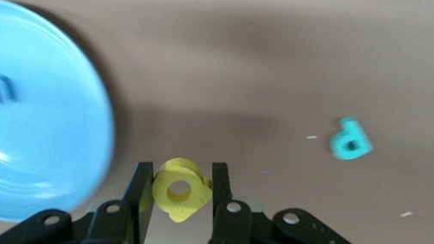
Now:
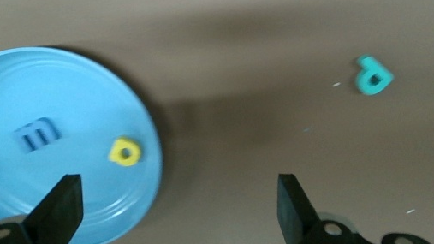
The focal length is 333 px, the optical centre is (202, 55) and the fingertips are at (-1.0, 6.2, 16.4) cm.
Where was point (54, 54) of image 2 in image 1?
[31, 17]
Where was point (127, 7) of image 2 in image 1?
out of view
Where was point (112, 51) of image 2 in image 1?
[93, 31]
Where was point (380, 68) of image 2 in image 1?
[361, 135]
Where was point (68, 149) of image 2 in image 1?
[20, 115]
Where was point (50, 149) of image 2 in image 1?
[1, 109]
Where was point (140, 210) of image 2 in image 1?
[70, 203]
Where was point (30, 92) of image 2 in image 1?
out of view
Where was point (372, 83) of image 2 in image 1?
[347, 148]
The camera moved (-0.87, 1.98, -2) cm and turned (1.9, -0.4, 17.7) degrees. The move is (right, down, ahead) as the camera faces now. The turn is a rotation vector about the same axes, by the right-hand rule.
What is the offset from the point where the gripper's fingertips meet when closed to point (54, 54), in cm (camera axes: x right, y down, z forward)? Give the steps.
Same point in image 1: (31, 17)
Lens distortion: small
Corrected for the turn = (31, 17) rotated by (-1.9, 0.4, -17.7) degrees = (32, 81)
Parallax in y = 81 - 54 = 27 px
Pixels from centre = 81 - 55 = 26 px
Depth = (focal length * move down - pixels from centre * move ahead) / parallax = (333 * 1.98 - 26 * (-2)) / 27 = (659.34 - (-52)) / 27 = 711.34 / 27 = 26.3 cm
Right of the camera = (x - centre x) * depth / focal length = (54 - 202) * 26.3 / 333 = -11.7 cm
Down from the camera = (y - centre y) * depth / focal length = (54 - 55) * 26.3 / 333 = -0.1 cm
From the fingertips = (right, down, depth) - fingertips = (-11.7, -0.1, 26.3) - (-1.0, 6.2, 16.4) = (-10.7, -6.3, 9.9) cm
Would the fingertips close on that exact spot? no
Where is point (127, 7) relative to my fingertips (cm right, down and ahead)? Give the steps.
Same point in image 1: out of view, so can't triangulate
Estimated depth ≈ 27.9 cm
Right of the camera = (x - centre x) * depth / focal length = (127 - 202) * 27.9 / 333 = -6.3 cm
Down from the camera = (y - centre y) * depth / focal length = (7 - 55) * 27.9 / 333 = -4.0 cm
From the fingertips = (right, down, depth) - fingertips = (-6.3, -4.0, 27.9) - (-1.0, 6.2, 16.4) = (-5.3, -10.2, 11.5) cm
Would the fingertips close on that exact spot? no
